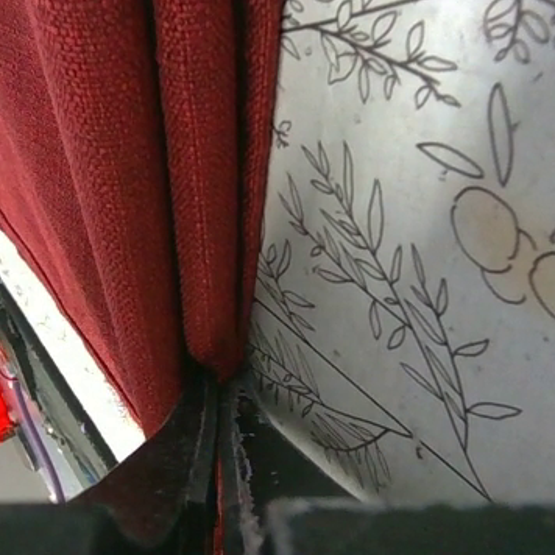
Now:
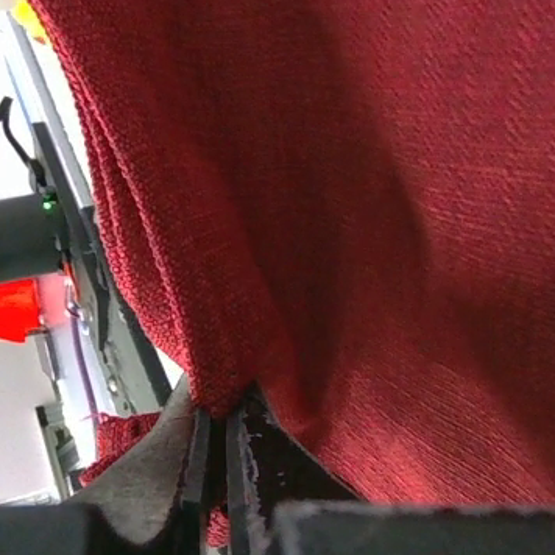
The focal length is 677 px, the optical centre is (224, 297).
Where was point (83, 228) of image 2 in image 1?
out of view
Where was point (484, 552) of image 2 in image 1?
on the gripper
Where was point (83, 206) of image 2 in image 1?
out of view
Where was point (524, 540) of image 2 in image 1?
on the gripper
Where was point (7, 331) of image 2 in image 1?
out of view
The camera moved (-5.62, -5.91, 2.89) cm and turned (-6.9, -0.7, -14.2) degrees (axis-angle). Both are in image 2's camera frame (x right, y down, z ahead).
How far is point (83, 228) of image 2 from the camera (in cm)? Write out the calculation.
Same point in image 1: out of view, so can't triangulate
Depth by eye ≈ 48.3 cm
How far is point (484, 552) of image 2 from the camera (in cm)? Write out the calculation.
Same point in image 1: it moves with the camera, so can't triangulate
Depth by eye ≈ 3.2 cm
